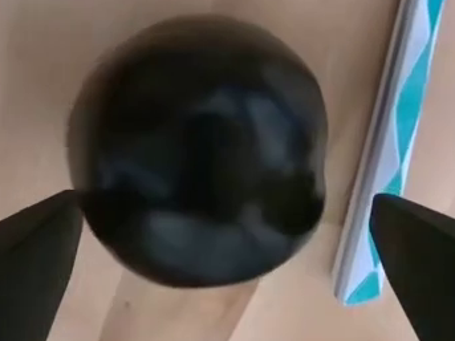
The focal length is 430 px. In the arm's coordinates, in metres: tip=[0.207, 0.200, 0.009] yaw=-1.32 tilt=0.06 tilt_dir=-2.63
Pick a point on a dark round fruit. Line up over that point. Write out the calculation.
Dark round fruit: at (199, 124)
Where the gripper would land: (235, 207)
Gap right in the picture ≈ -0.009 m
Gap up in the picture ≈ 0.032 m
Picture right, in the arm's axes = (cos(yaw), sin(yaw)) = (cos(-1.32), sin(-1.32)) = (0.248, -0.969)
Picture up, in the arm's axes = (-sin(yaw), cos(yaw)) = (0.969, 0.248)
Move = gap right × picture right + gap up × picture up = -0.009 × (0.248, -0.969) + 0.032 × (0.969, 0.248) = (0.029, 0.017) m
Goal = tip + move = (0.207, 0.200) + (0.029, 0.017) = (0.236, 0.217) m
Length of the move = √(0.029² + 0.017²) = 0.034 m
Lined up to begin with (within 0.02 m)? 0.034 ≥ 0.02, so no
